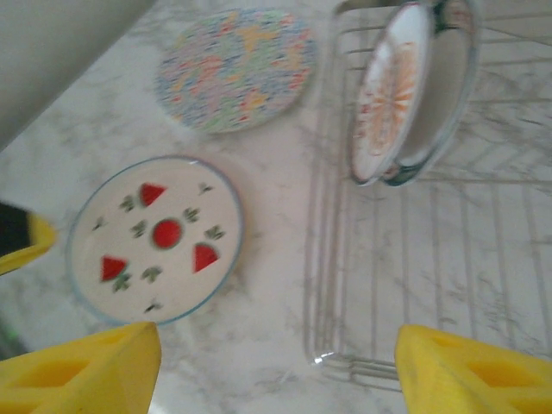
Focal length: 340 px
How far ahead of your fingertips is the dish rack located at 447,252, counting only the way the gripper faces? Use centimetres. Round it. 25 cm
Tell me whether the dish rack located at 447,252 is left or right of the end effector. Right
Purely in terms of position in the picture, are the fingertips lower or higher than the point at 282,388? Higher
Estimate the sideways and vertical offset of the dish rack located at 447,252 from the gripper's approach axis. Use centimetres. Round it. Right by 18 cm / down by 12 cm
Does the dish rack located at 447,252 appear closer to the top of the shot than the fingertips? Yes
